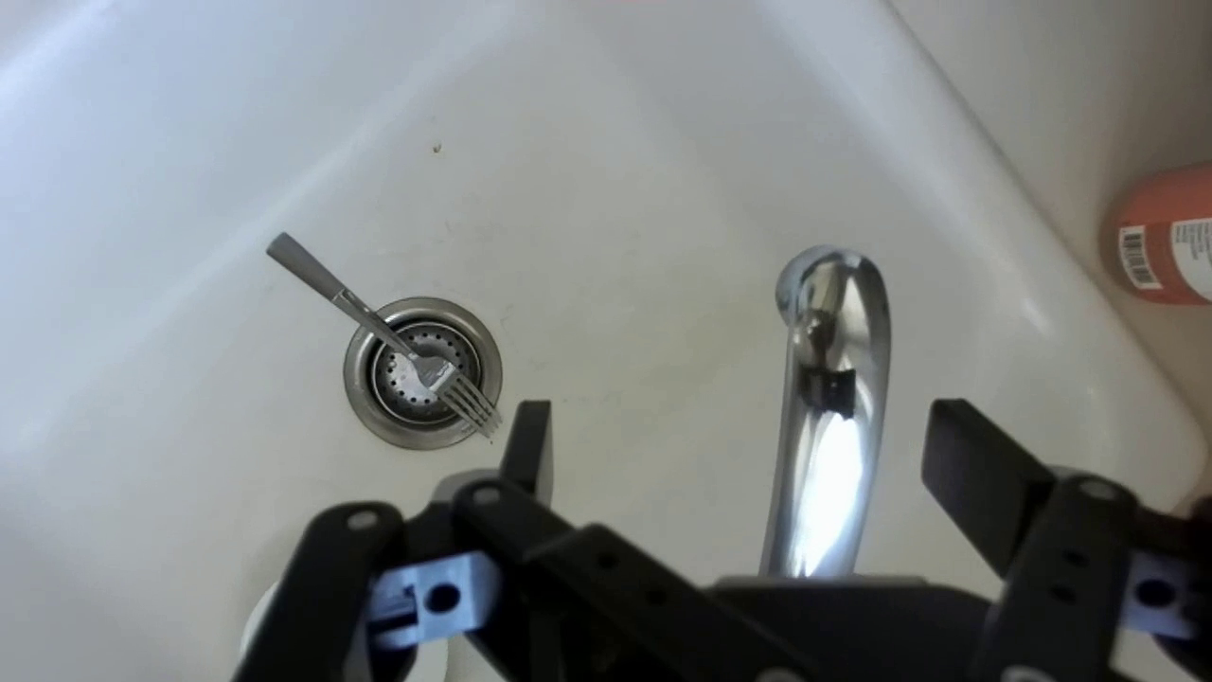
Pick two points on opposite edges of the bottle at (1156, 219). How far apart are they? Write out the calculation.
Real size: about 6.1 cm
Edge pixels: (1156, 175), (1156, 301)
Size in the image = 301 - 175 = 126 px
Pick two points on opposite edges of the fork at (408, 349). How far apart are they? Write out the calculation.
Real size: about 20.7 cm
Edge pixels: (276, 238), (498, 425)
Size in the image = sqrt((498 - 276)^2 + (425 - 238)^2) = 290 px
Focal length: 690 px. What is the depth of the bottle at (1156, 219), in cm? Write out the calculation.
Depth = focal length * real size / size in the image = 690 * 6.1 / 126 = 33.4 cm
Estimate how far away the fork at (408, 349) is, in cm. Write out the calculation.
Depth = focal length * real size / size in the image = 690 * 20.7 / 290 = 49.3 cm
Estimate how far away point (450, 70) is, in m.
0.491
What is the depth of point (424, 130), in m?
0.496
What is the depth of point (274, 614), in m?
0.089
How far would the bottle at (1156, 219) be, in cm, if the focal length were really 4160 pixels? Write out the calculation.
Depth = focal length * real size / size in the image = 4160 * 6.1 / 126 = 201.4 cm
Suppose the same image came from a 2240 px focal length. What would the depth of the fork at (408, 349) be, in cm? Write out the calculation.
Depth = focal length * real size / size in the image = 2240 * 20.7 / 290 = 159.9 cm
